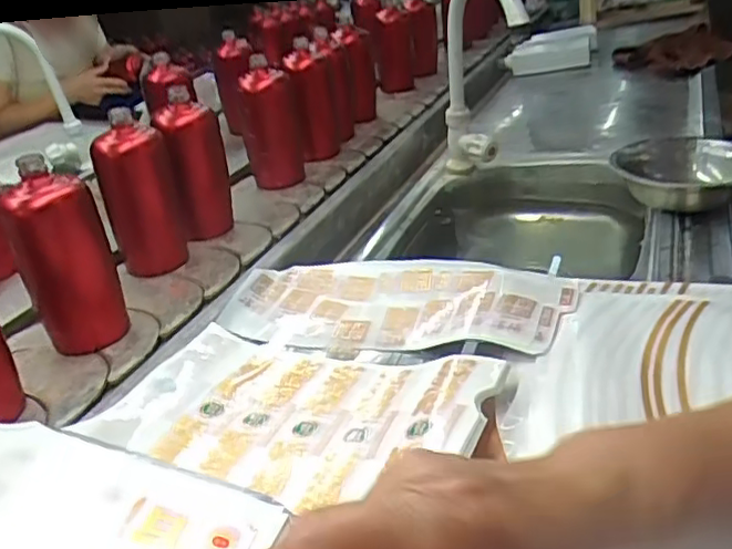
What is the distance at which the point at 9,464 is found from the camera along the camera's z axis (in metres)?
0.479

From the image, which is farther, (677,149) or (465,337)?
(677,149)

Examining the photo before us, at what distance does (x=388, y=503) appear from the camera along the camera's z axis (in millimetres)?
183

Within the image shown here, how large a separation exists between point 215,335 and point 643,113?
959 mm

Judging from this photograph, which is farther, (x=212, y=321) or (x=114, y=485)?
(x=212, y=321)

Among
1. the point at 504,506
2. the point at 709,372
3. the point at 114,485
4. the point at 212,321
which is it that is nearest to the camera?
the point at 504,506

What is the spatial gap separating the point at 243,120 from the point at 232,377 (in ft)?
1.902

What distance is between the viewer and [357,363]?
0.616 meters

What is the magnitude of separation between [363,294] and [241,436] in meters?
0.216

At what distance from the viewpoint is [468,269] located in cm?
70.4

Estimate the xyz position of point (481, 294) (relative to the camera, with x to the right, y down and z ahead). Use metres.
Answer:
(0.109, 0.019, 0.648)

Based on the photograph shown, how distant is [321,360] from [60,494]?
0.252m

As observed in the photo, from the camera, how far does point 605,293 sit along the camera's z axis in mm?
639

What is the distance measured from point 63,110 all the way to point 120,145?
0.732 meters

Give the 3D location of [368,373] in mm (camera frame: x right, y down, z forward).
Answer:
(2, 86, 595)

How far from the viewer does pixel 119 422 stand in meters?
0.566

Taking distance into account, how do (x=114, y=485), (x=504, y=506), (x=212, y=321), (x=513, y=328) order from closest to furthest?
(x=504, y=506), (x=114, y=485), (x=513, y=328), (x=212, y=321)

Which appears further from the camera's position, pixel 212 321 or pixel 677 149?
pixel 677 149

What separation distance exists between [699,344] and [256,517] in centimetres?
36.9

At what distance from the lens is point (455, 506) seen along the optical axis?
18.2 cm

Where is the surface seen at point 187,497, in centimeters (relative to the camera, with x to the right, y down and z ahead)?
(-10.7, 13.4, 41.0)

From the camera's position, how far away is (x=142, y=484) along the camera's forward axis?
17.02 inches

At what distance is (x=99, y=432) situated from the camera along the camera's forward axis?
0.560 meters
